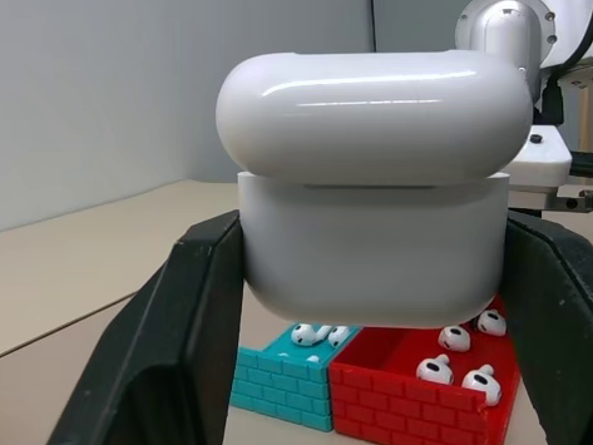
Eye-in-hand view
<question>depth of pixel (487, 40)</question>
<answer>Roughly 11.1 in.</answer>
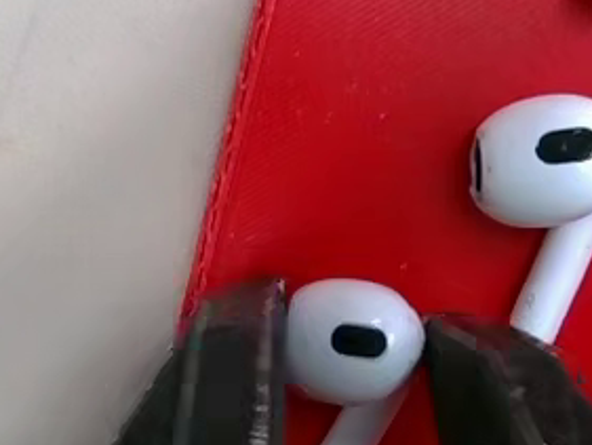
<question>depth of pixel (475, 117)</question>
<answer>Roughly 4.0 in.</answer>
